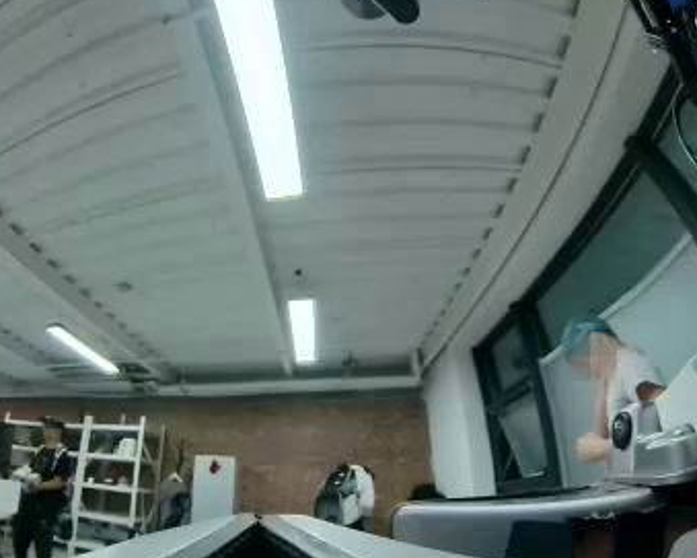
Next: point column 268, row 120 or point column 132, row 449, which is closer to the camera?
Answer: point column 268, row 120
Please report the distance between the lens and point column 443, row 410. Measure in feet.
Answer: 11.8 ft
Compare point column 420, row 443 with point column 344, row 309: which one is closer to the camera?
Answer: point column 344, row 309
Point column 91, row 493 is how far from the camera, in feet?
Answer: 8.4 ft
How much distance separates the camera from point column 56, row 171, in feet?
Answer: 4.6 ft
